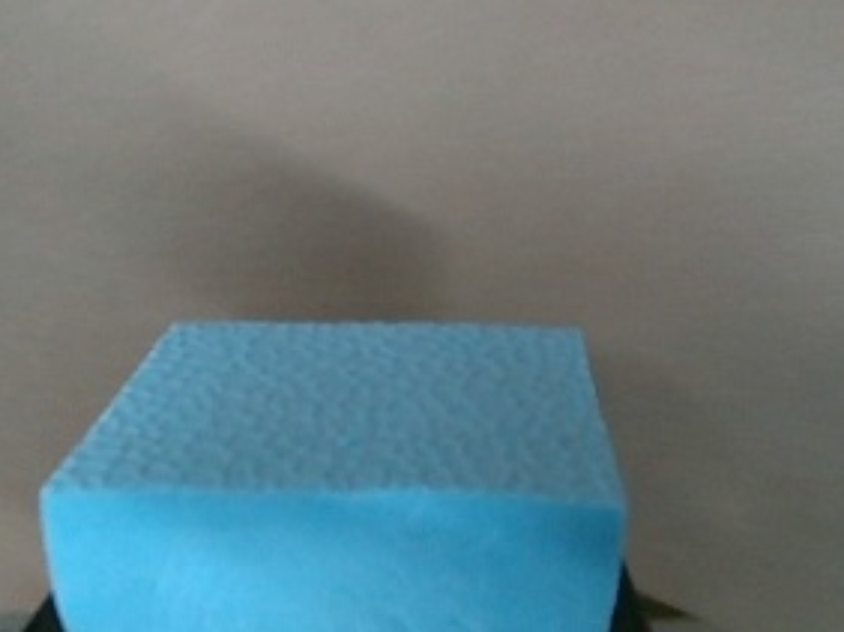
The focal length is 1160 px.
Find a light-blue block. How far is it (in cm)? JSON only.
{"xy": [333, 540], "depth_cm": 11.8}
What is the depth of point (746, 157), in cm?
20.7
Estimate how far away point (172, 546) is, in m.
0.119
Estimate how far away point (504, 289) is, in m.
0.211
